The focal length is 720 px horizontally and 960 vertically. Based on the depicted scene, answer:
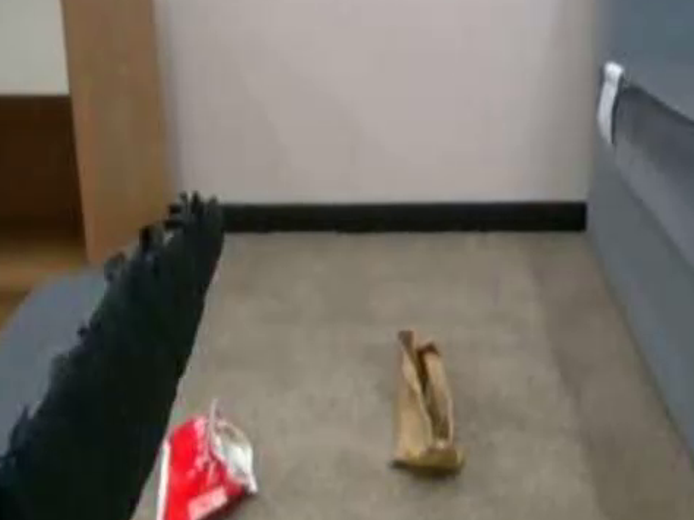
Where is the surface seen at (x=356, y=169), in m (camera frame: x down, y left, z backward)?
(-0.140, -0.025, -1.464)

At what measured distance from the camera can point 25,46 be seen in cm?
105.6

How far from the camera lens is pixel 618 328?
1.096m

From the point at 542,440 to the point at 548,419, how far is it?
40 millimetres

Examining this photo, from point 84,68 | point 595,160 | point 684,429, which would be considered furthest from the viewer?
point 595,160

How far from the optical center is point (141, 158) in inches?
51.09

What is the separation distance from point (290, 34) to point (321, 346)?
0.544 meters

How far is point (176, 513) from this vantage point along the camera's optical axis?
2.517 feet

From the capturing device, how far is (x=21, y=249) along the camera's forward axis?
1.245 m

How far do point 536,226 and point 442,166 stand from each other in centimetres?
21.8

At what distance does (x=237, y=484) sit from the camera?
31.23 inches

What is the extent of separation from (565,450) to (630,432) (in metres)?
0.093

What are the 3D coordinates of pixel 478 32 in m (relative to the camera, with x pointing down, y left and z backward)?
(-0.338, -0.261, -1.382)

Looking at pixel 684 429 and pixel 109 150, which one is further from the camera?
pixel 109 150

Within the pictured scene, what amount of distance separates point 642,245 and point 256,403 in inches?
21.62

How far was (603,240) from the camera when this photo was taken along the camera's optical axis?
1.233m

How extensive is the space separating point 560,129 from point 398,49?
0.348 meters

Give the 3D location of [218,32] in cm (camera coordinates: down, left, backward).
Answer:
(-33.4, 24.3, -143.7)

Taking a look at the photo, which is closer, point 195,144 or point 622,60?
point 622,60

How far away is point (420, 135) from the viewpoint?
4.716 ft

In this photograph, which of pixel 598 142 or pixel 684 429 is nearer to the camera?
pixel 684 429

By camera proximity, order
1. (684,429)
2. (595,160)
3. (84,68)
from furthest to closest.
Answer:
(595,160), (84,68), (684,429)

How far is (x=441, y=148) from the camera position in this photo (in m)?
1.439
